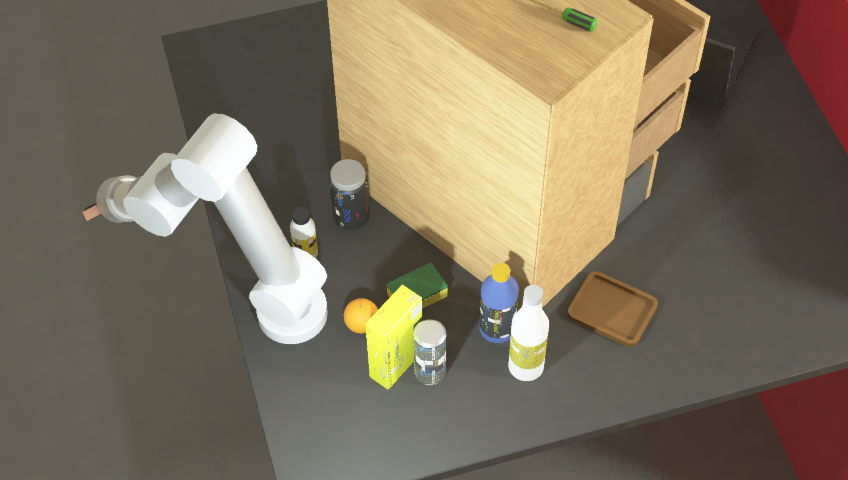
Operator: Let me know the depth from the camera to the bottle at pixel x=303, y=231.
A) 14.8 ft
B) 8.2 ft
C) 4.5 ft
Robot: B
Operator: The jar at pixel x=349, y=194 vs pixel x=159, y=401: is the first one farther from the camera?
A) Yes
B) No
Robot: B
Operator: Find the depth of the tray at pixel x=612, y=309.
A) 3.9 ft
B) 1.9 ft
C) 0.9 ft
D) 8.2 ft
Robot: D
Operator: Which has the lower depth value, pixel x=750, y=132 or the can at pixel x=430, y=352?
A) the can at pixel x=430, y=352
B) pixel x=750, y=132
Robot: A
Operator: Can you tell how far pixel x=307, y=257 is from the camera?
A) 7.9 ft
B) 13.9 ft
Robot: A
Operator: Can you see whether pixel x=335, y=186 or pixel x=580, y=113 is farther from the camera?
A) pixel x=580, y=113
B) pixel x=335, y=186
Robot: B
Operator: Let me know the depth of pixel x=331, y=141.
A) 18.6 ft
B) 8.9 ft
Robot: B
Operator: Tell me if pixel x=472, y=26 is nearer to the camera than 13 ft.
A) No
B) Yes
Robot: B
